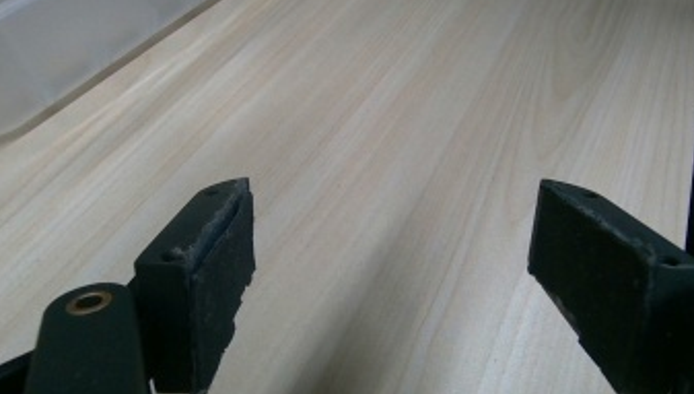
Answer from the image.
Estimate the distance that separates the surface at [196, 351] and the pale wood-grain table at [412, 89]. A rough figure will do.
Best guess: 0.16 m.

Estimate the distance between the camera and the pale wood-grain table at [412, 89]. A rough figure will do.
About 0.21 m from the camera.

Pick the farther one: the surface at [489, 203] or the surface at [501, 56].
I'd go with the surface at [501, 56].

